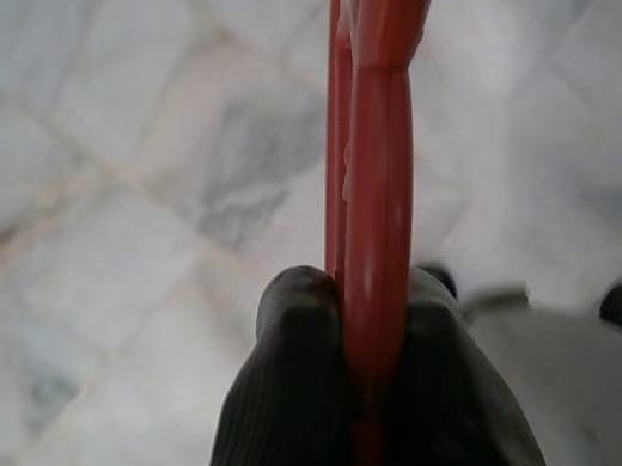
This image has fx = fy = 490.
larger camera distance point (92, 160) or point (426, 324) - Point (92, 160).
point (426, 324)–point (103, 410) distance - 74.5 cm.
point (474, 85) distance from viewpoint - 61.1 cm.
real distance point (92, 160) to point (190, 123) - 16.1 cm.
